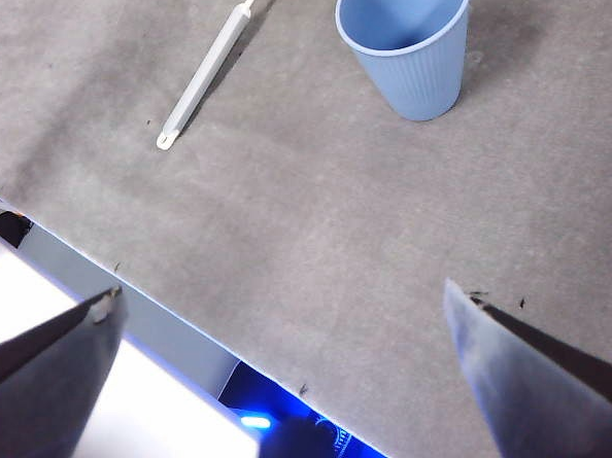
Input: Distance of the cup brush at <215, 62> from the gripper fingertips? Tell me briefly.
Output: The cup brush at <215, 62> lies roughly 39.2 centimetres from the fingertips.
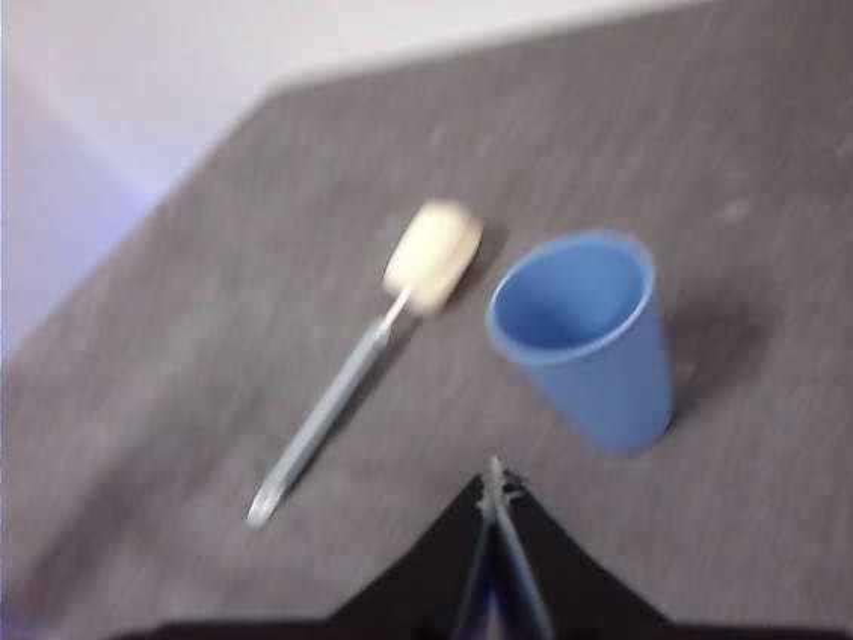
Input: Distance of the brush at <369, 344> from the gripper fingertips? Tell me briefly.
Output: The brush at <369, 344> lies roughly 39.9 centimetres from the fingertips.
